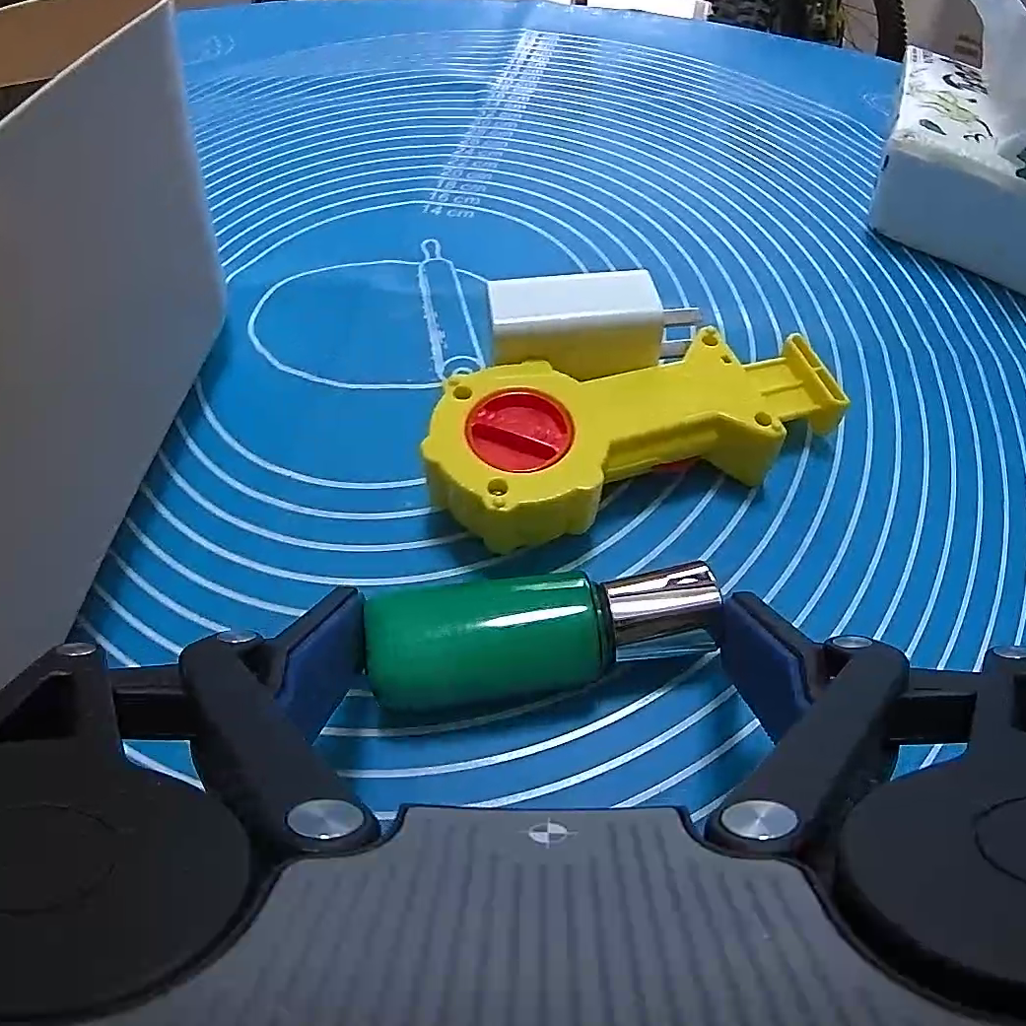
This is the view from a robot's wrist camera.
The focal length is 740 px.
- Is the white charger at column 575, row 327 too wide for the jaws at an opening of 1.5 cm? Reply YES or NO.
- YES
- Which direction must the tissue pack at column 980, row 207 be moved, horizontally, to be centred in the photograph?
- left
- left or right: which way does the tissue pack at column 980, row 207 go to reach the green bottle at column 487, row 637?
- left
